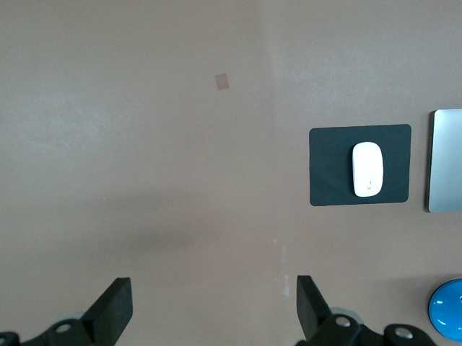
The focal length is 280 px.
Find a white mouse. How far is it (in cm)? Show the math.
Location: (368, 161)
Edges: (367, 142), (367, 196)
Apparent size = 196 - 142 = 54 px
Physical size: about 11.1 cm
Depth = focal length * physical size / apparent size = 280 * 11.1 / 54 = 57.6 cm
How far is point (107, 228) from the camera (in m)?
0.606
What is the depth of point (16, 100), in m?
0.561
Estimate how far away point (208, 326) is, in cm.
64.5
